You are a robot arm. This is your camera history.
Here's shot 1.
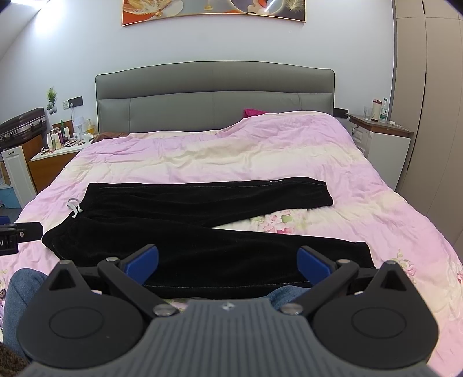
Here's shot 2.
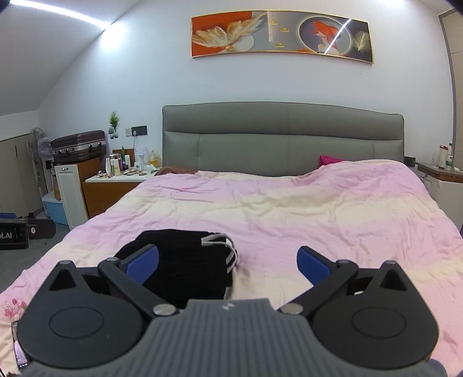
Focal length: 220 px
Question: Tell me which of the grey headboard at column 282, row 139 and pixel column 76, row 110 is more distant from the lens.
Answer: pixel column 76, row 110

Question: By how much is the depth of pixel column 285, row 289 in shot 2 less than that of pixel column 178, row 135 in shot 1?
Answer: 828 millimetres

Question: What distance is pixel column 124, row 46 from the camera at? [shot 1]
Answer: about 1281 millimetres

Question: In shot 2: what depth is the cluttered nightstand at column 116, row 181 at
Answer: about 1459 millimetres

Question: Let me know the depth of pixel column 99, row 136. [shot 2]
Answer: about 1750 millimetres

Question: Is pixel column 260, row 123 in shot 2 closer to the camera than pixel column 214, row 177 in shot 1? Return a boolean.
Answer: false

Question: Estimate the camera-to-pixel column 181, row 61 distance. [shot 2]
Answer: about 1508 millimetres

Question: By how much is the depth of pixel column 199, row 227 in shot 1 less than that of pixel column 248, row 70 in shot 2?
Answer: 831 millimetres

